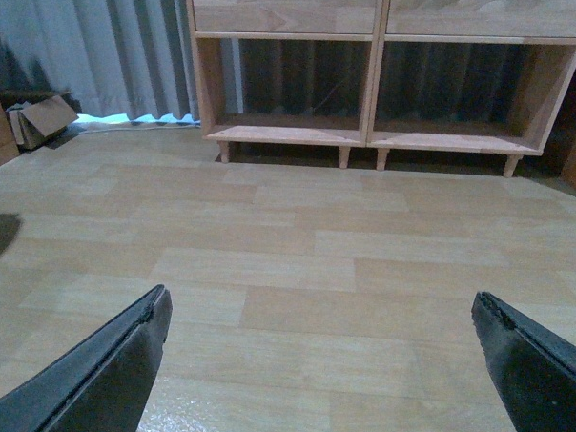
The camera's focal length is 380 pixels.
Question: Out of the cardboard box at pixel (39, 120) and the spot at pixel (140, 401), which is closer in?
Answer: The spot at pixel (140, 401), I think.

Question: Along the viewing direction, how far away is the spot at pixel (459, 6)? In inches, please.
Answer: Around 42.1 inches.

Question: Work out how far the spot at pixel (311, 416) is from the camera's viewpoint. In inches, please.
Answer: Maybe 23.7 inches.

